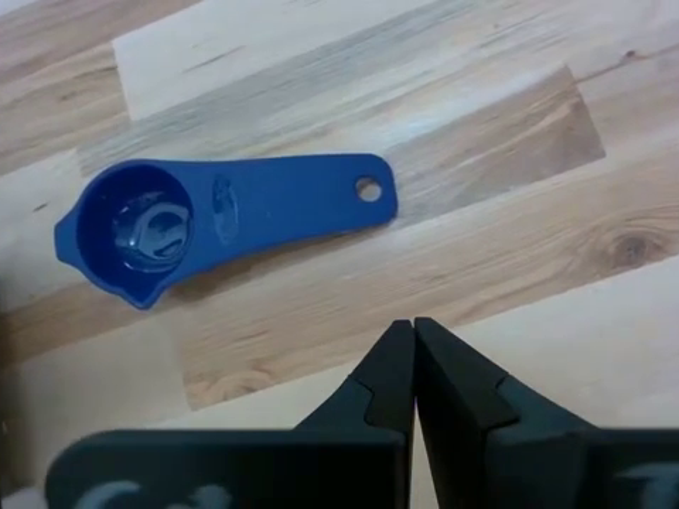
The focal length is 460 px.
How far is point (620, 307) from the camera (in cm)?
17.1
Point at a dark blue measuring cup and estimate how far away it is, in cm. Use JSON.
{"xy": [167, 218], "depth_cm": 19.1}
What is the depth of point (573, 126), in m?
0.180
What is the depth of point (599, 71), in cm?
18.0
